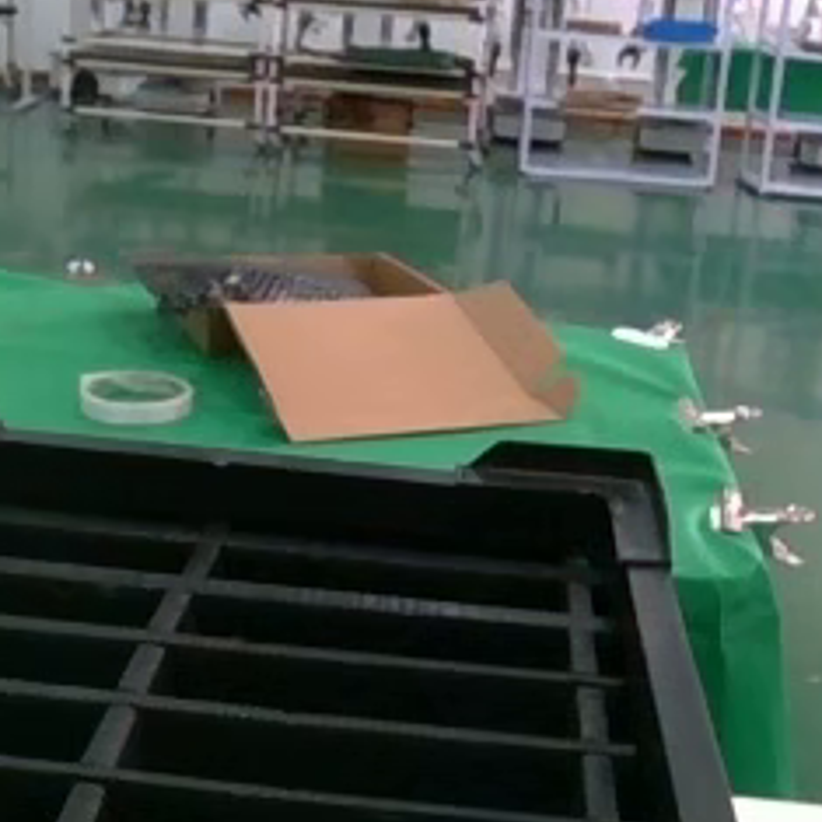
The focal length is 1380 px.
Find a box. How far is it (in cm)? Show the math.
Location: (407, 362)
Opposite edges: (201, 348), (557, 348)
Size in the image = 557 - 201 = 356 px
Physical size ≈ 27.5 cm
Depth = focal length * physical size / size in the image = 1380 * 27.5 / 356 = 106.6 cm
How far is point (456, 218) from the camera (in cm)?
506.2
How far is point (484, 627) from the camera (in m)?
0.465
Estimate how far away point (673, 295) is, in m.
4.326
